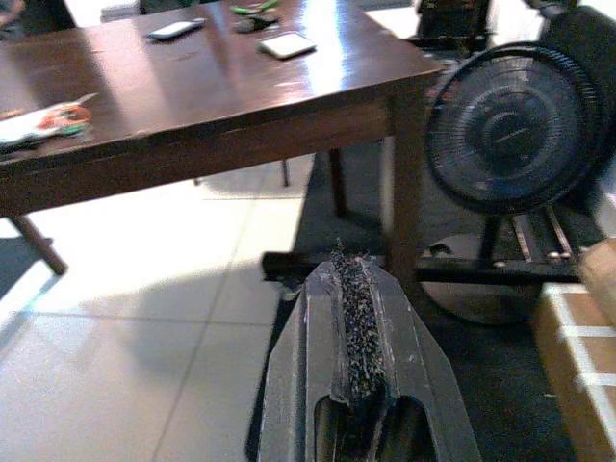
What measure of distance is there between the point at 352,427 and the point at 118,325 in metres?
1.186

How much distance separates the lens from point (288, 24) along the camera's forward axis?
2.306 feet

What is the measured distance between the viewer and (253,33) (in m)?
0.705

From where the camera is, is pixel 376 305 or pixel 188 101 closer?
pixel 376 305

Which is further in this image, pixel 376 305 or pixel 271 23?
pixel 271 23

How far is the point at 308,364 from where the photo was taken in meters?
0.069

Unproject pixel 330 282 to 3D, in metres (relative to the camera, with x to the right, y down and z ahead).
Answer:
(0.005, 0.013, 0.087)

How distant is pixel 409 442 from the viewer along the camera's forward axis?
0.066 m

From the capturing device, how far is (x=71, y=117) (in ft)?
1.614

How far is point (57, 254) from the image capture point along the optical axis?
1264 millimetres

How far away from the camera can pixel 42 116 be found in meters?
0.503

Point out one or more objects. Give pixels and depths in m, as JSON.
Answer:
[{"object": "fan", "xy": [509, 130], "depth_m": 0.698}]

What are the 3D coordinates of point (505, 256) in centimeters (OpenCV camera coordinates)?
(51.0, 8.0, 100.1)

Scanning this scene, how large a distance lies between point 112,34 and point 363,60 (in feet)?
2.163

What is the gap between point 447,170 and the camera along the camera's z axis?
28.79 inches

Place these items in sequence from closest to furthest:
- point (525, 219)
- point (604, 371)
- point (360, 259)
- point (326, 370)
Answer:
point (326, 370) → point (360, 259) → point (604, 371) → point (525, 219)

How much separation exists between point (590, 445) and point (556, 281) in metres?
0.327

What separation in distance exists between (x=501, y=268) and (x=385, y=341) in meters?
0.911
